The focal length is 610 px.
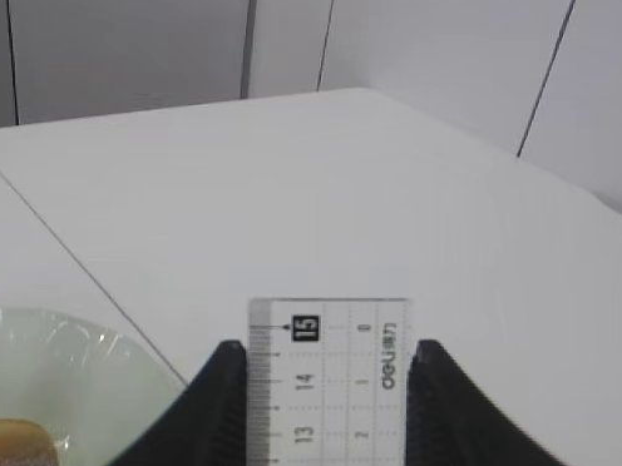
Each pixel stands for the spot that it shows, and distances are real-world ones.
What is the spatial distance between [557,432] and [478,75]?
58.4cm

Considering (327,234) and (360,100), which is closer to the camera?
(327,234)

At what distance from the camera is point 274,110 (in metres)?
0.86

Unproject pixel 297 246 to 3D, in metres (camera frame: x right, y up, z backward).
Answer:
(-0.012, -0.012, -0.556)

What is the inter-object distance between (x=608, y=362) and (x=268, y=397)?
43.9 cm

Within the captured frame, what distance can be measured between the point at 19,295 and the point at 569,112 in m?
0.66

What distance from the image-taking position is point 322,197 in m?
0.65

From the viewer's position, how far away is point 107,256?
0.50 metres

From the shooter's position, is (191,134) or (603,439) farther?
(191,134)

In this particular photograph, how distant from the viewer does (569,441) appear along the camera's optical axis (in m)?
0.40

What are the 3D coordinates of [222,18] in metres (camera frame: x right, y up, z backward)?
(-0.168, 0.409, -1.179)

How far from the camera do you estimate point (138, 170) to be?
0.64m

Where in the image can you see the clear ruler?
(326, 429)

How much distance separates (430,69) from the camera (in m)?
0.92

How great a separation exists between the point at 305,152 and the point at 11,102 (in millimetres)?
643

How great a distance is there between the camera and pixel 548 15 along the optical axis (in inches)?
30.03

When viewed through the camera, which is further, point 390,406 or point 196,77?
point 196,77

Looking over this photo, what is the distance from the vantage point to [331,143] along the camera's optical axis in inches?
30.94
